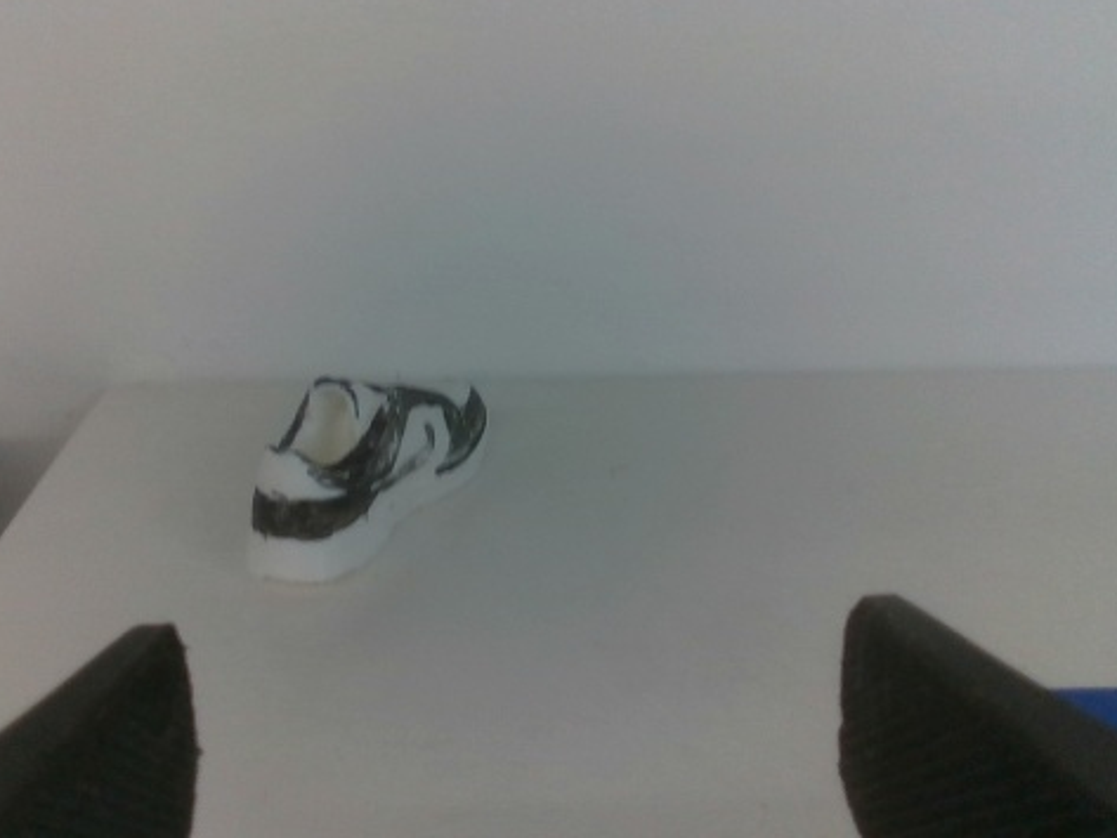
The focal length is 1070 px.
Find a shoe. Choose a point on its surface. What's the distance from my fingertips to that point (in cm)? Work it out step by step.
Where the fingertips would meet: at (526, 691), depth ≈ 11.9 cm
Shoe: at (379, 449), depth ≈ 48.4 cm
Ahead = object depth − fingertip depth = 48.4 − 11.9 = 36.5 cm
Right of the fingertips ≈ -5.4 cm
Down from the fingertips ≈ -1.5 cm
Straight-line distance = √(ahead² + right² + down²) = √(36.5² + (-5.4)² + (-1.5)²) = 36.9 cm
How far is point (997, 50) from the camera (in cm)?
60.0
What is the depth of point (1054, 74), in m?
0.606
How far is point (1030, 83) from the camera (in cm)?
60.9
